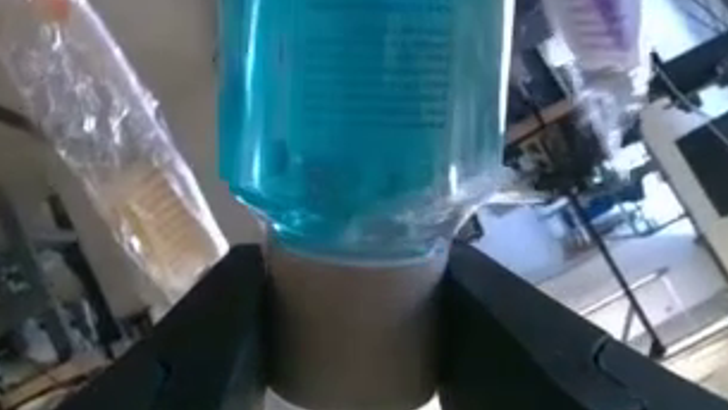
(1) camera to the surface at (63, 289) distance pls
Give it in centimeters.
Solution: Around 329.6 centimeters
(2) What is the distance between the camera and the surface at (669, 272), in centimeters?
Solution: Around 421.3 centimeters
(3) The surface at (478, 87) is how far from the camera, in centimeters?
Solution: Around 8.6 centimeters
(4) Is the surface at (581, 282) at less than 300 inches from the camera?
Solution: Yes
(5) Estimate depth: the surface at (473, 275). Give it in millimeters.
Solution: Around 94 millimeters
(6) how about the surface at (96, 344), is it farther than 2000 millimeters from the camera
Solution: Yes
